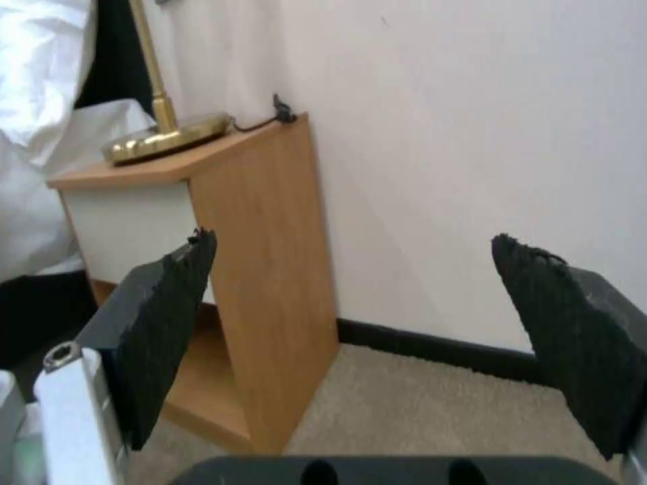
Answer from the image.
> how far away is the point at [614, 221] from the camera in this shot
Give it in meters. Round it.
0.50m from the camera.
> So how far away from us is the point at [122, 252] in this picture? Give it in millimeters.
About 571mm.
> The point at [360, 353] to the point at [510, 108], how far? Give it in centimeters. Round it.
The distance is about 51cm.
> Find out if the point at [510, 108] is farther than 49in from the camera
No.
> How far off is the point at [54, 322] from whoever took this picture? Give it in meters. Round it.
I'd estimate 0.71m.
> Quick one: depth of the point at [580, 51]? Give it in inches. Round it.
Roughly 18in.
